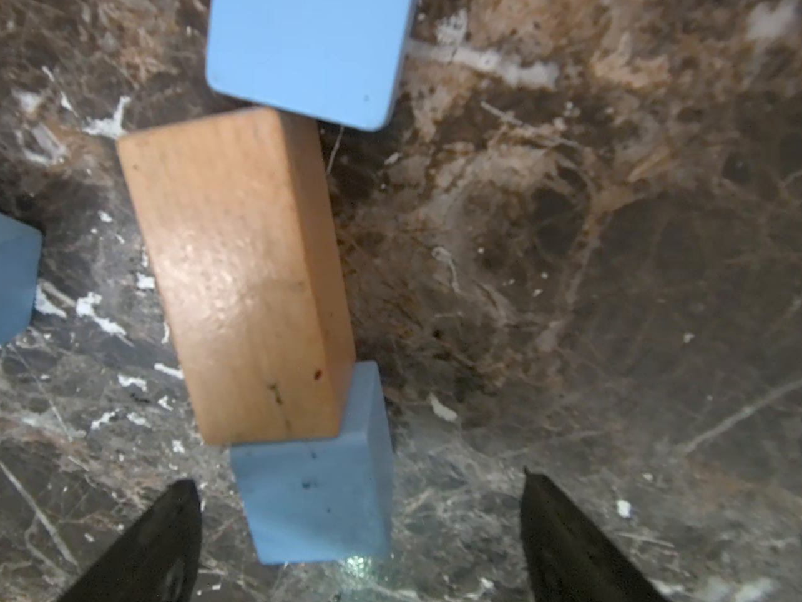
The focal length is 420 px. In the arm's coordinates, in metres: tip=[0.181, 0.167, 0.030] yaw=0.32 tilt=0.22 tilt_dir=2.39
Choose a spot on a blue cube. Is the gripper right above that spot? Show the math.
Blue cube: pixel (313, 471)
Where the gripper would land: (361, 499)
Gap right in the image ≈ -0.010 m
Gap up in the image ≈ 0.011 m
Image right, in the arm's axes = (cos(yaw), sin(yaw)) = (cos(0.32), sin(0.32)) = (0.949, 0.315)
Image up, in the arm's axes = (-sin(yaw), cos(yaw)) = (-0.315, 0.949)
Move = gap right × image right + gap up × image up = -0.010 × (0.949, 0.315) + 0.011 × (-0.315, 0.949) = (-0.013, 0.007) m
Target = tip + move = (0.181, 0.167) + (-0.013, 0.007) = (0.168, 0.174) m
Distance to move = √((-0.013)² + 0.007²) = 0.015 m
Lined up (within 0.02 m)? 0.015 < 0.02, so yes
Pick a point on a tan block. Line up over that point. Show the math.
Tan block: pixel (236, 271)
Where the gripper would land: (361, 499)
Gap right in the image ≈ -0.023 m
Gap up in the image ≈ 0.052 m
Image right, in the arm's axes = (cos(yaw), sin(yaw)) = (cos(0.32), sin(0.32)) = (0.949, 0.315)
Image up, in the arm's axes = (-sin(yaw), cos(yaw)) = (-0.315, 0.949)
Move = gap right × image right + gap up × image up = -0.023 × (0.949, 0.315) + 0.052 × (-0.315, 0.949) = (-0.038, 0.042) m
Target = tip + move = (0.181, 0.167) + (-0.038, 0.042) = (0.143, 0.209) m
Distance to move = √((-0.038)² + 0.042²) = 0.057 m
Already lined up (within 0.02 m)? 0.057 ≥ 0.02, so no
